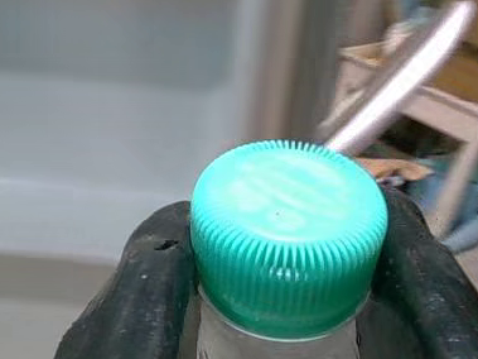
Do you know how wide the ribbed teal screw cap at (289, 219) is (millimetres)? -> 29 mm
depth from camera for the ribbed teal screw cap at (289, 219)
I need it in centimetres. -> Close to 7.5 cm.
